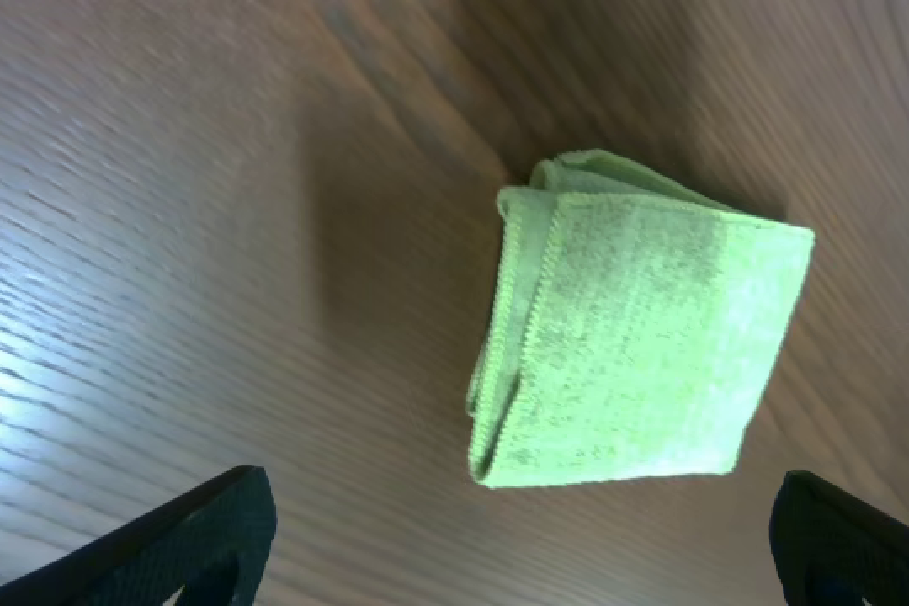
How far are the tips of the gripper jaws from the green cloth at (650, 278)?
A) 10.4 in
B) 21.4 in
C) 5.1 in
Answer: C) 5.1 in
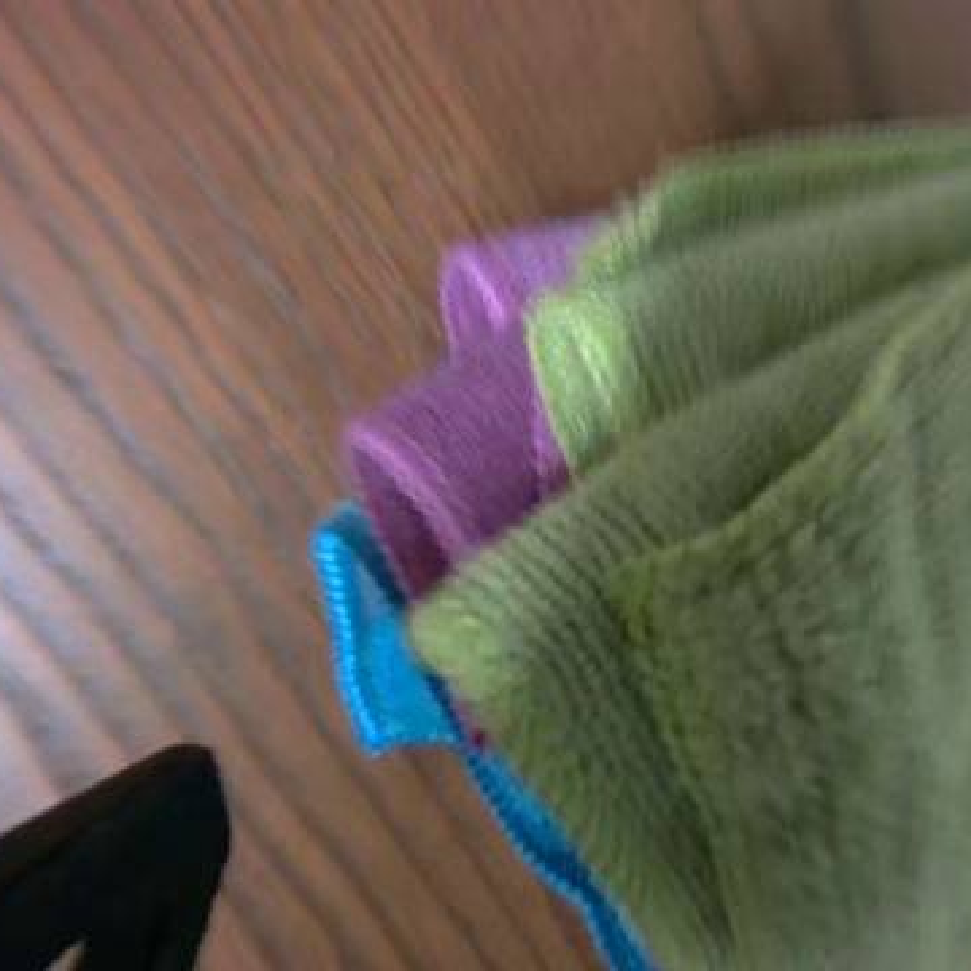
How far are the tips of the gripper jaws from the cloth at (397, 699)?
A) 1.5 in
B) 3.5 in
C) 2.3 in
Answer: B) 3.5 in
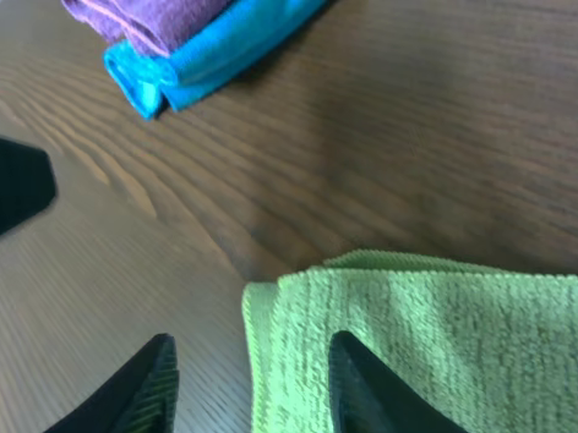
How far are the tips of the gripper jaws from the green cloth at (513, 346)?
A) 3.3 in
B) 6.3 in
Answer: A) 3.3 in
